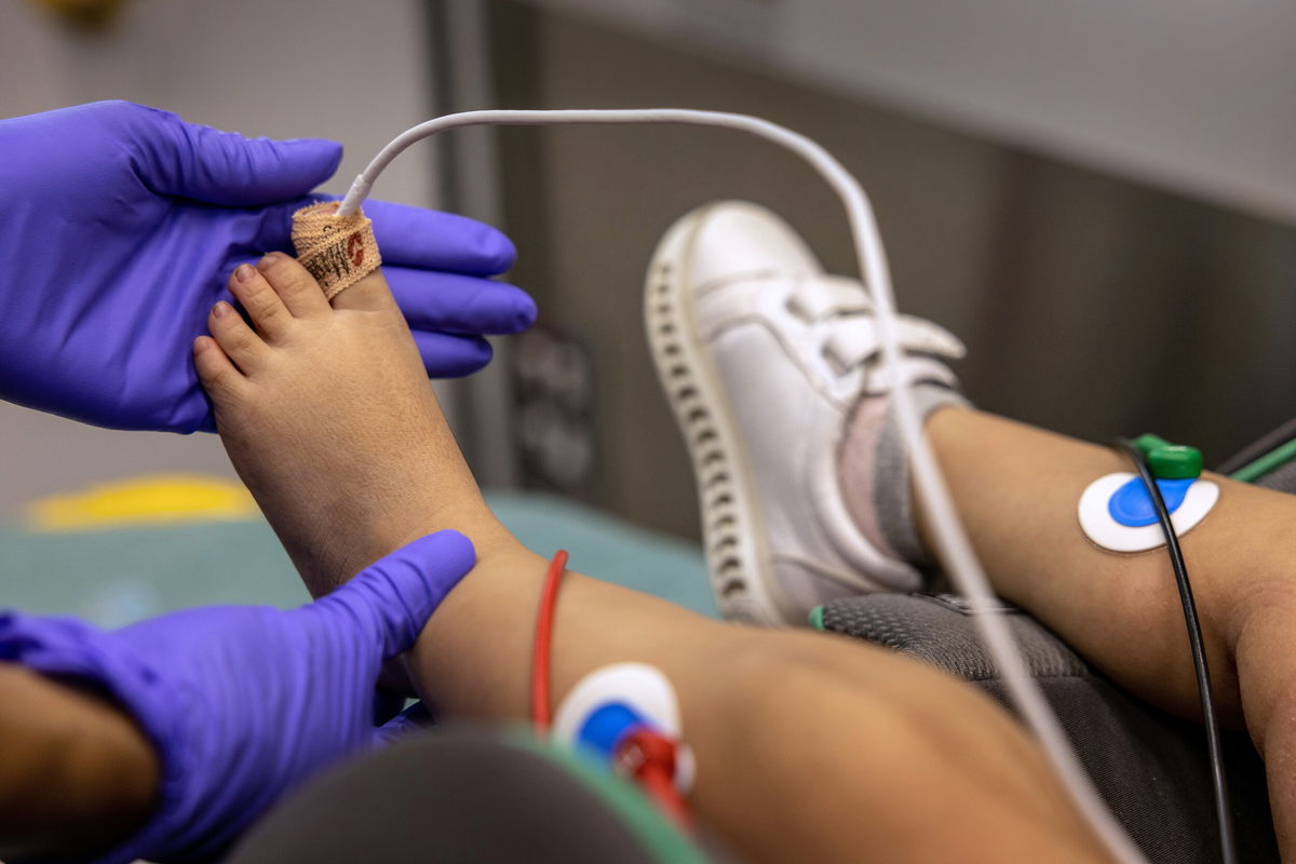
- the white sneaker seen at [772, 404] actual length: 15.0 cm
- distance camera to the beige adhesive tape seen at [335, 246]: 30.4 cm
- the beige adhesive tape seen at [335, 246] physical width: 2.0 cm
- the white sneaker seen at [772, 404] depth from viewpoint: 41.5 cm
